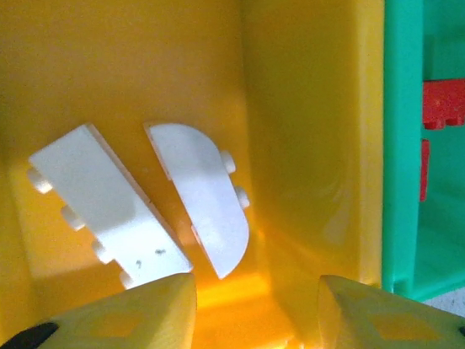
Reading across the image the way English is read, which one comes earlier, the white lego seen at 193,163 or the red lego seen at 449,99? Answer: the white lego
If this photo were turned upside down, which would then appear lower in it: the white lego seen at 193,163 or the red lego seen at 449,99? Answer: the red lego
